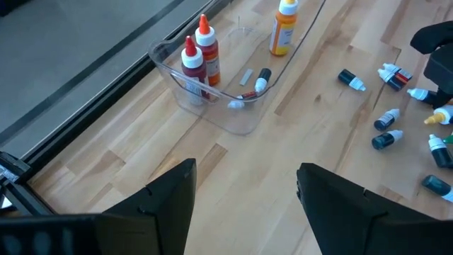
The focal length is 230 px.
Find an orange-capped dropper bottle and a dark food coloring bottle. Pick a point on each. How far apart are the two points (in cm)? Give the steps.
Orange-capped dropper bottle: at (205, 32), depth ~ 31.7 cm
Dark food coloring bottle: at (391, 116), depth ~ 35.2 cm
Difference in the image plane ~ 30.5 cm
Depth difference = 35.2 - 31.7 = 3.5 cm
Distance = sqrt(difference in the image plane**2 + depth difference**2) = sqrt(30.5**2 + 3.5**2) = 30.7 cm
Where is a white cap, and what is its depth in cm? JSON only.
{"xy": [436, 144], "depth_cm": 33.2}
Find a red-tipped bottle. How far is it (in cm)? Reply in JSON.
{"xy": [194, 64], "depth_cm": 30.5}
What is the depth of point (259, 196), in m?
0.31
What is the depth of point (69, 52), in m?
1.60
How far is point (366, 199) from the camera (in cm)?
6.9
